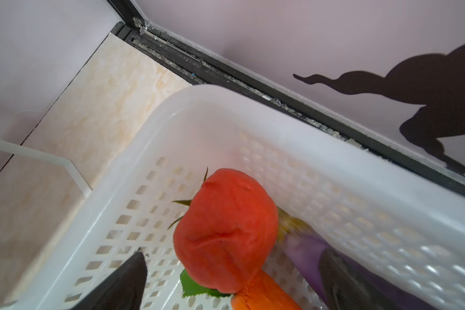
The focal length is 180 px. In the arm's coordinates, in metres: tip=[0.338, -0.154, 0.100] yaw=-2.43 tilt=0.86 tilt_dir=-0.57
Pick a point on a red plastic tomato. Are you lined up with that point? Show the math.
Red plastic tomato: at (225, 226)
Going straight down, the gripper lands at: (234, 257)
Gap right in the image ≈ -0.003 m
Gap up in the image ≈ 0.015 m
Image right, in the arm's axes = (cos(yaw), sin(yaw)) = (cos(-2.43), sin(-2.43)) = (-0.757, -0.653)
Image up, in the arm's axes = (-sin(yaw), cos(yaw)) = (0.653, -0.757)
Move = gap right · image right + gap up · image up = -0.003 · (-0.757, -0.653) + 0.015 · (0.653, -0.757) = (0.012, -0.009) m
New position = tip + move = (0.338, -0.154) + (0.012, -0.009) = (0.350, -0.163) m
Length of the move = √(0.012² + (-0.009)²) = 0.015 m
Lined up (within 0.02 m)? 0.015 < 0.02, so yes
